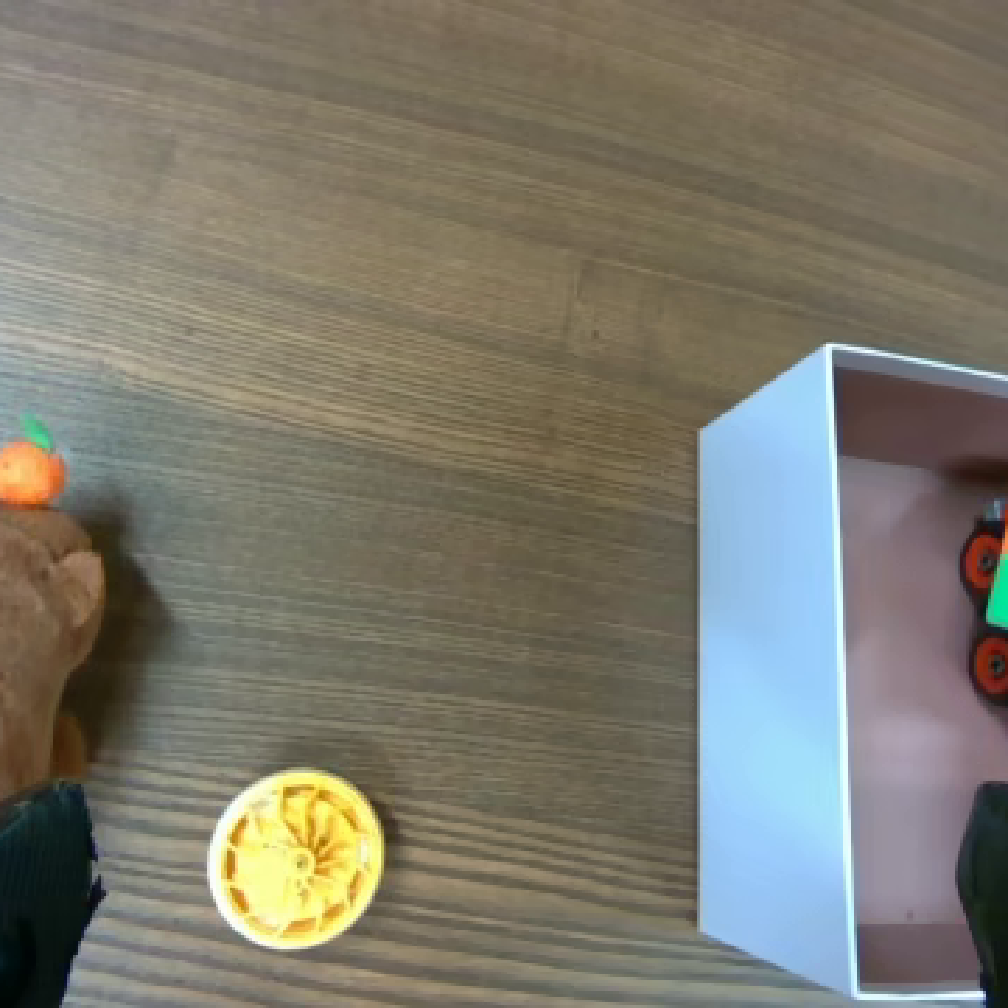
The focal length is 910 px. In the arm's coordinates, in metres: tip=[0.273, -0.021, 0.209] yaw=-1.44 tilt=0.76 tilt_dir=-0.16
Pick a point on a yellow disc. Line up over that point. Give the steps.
Yellow disc: at (295, 858)
Where the gripper would land: (348, 776)
Offset right in the image ~ -0.016 m
Offset up in the image ~ -0.023 m
Image right, in the arm's axes = (cos(yaw), sin(yaw)) = (cos(-1.44), sin(-1.44)) = (0.130, -0.991)
Image up, in the arm's axes = (-sin(yaw), cos(yaw)) = (0.991, 0.130)
Move = offset right * image right + offset up * image up = -0.016 * (0.130, -0.991) + (-0.023) * (0.991, 0.130) = (-0.025, 0.013) m
Goal = tip + move = (0.273, -0.021) + (-0.025, 0.013) = (0.248, -0.008) m
Length of the move = sqrt((-0.025)**2 + 0.013**2) = 0.028 m
Already lined up (within 0.02 m)? 0.028 >= 0.02, so no
